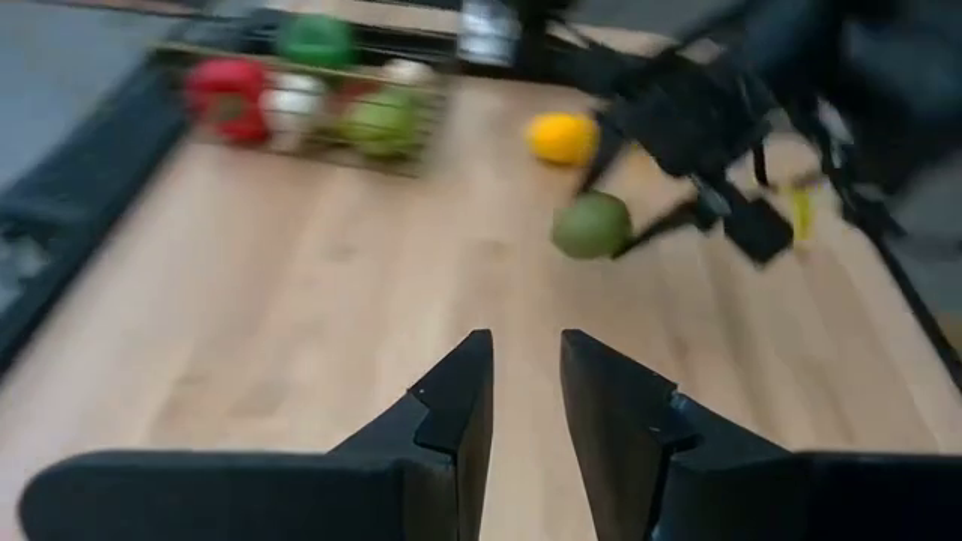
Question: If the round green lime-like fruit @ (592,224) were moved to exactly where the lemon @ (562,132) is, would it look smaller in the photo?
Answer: Yes

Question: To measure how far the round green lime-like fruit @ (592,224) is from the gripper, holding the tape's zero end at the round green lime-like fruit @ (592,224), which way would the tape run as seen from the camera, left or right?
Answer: Left

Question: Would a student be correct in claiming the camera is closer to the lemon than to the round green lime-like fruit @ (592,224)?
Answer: No

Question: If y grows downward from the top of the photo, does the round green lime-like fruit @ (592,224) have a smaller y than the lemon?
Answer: No

